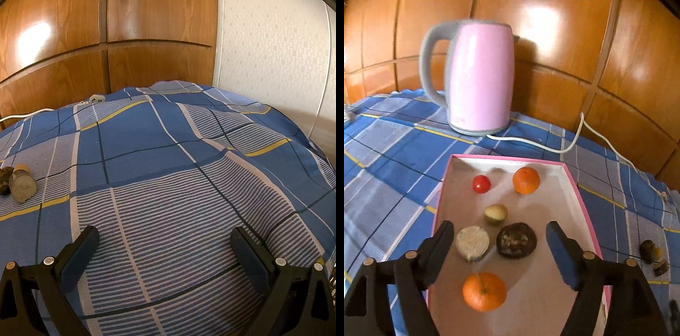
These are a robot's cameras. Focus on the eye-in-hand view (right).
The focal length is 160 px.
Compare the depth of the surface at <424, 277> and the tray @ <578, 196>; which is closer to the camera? the surface at <424, 277>
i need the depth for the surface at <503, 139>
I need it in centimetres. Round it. 32 centimeters
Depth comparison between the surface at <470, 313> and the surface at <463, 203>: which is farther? the surface at <463, 203>
